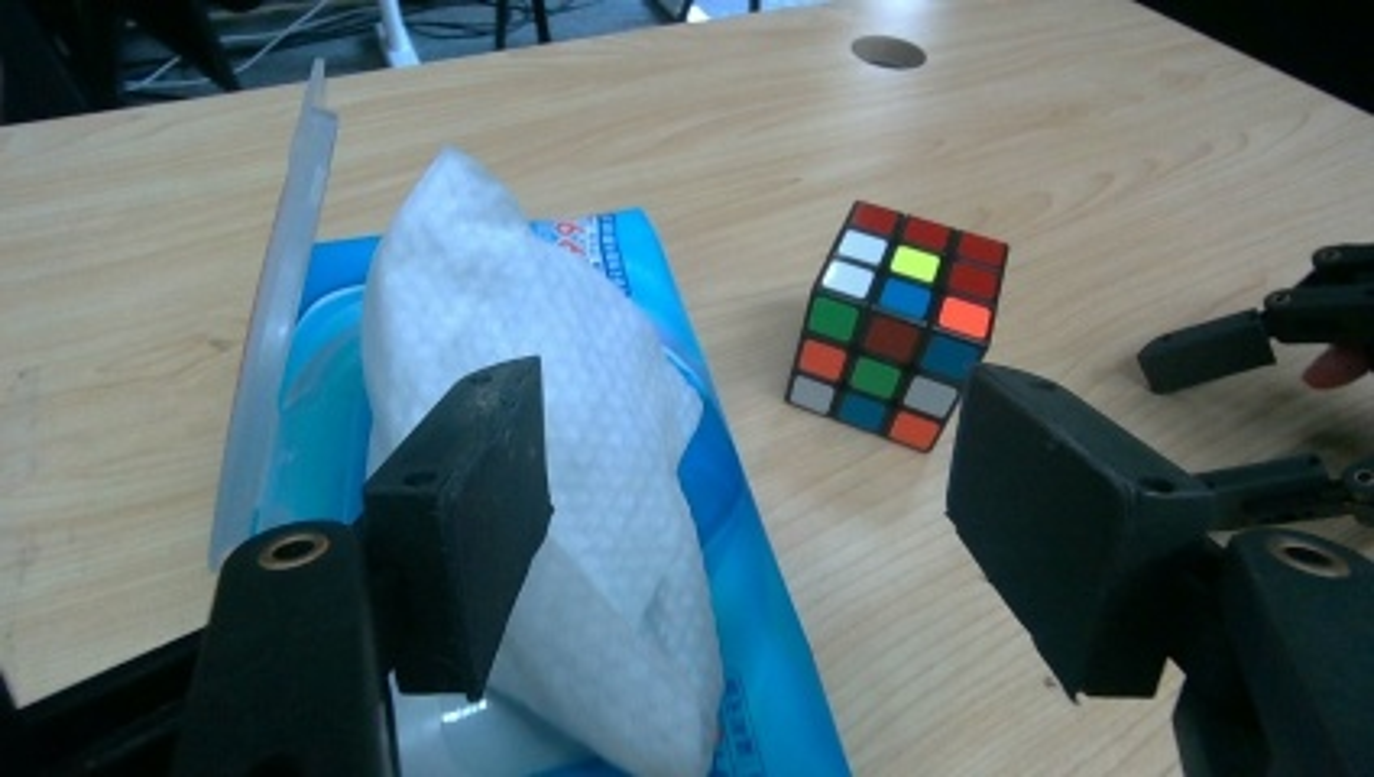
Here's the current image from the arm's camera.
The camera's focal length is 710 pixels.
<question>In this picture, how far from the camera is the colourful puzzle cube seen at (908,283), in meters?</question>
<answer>0.225 m</answer>
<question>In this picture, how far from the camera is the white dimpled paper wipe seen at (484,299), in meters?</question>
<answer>0.143 m</answer>
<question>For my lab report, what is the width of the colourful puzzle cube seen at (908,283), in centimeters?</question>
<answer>5.5 cm</answer>
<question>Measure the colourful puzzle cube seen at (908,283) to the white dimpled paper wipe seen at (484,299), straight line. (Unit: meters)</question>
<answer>0.140 m</answer>
